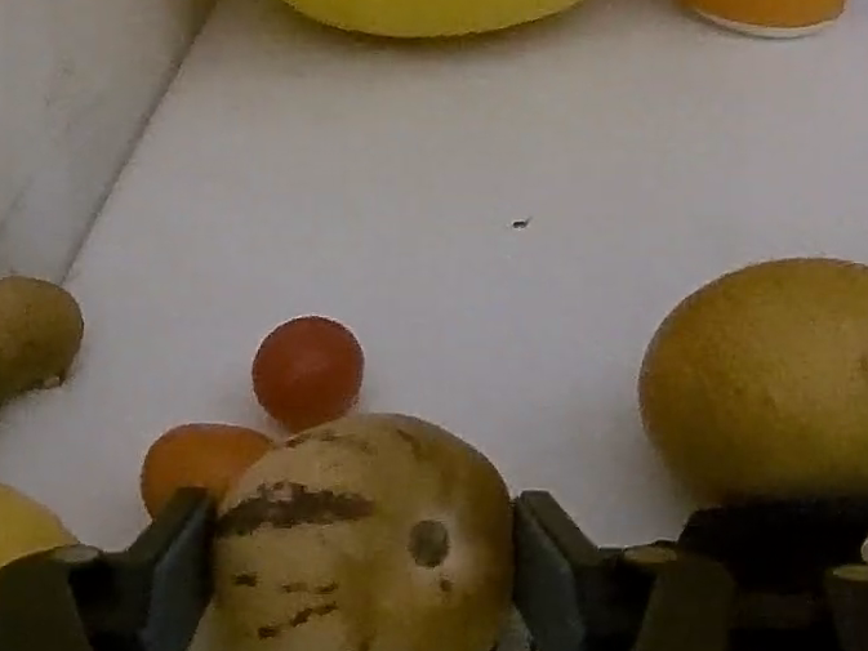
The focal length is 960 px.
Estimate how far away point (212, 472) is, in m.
0.171
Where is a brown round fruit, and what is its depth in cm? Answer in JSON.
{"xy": [19, 330], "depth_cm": 21.1}
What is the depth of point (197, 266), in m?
0.264
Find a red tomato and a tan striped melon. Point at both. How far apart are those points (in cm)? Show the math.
Red tomato: pixel (310, 371), depth: about 20.3 cm
Tan striped melon: pixel (361, 558), depth: about 13.1 cm
Difference in the image plane: about 2.3 cm
Depth difference = 20.3 - 13.1 = 7.2 cm
Straight-line distance = sqrt(difference in the image plane^2 + depth difference^2) = sqrt(2.3^2 + 7.2^2) = 7.6 cm
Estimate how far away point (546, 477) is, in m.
0.195
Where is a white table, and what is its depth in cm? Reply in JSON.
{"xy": [484, 163], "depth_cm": 29.5}
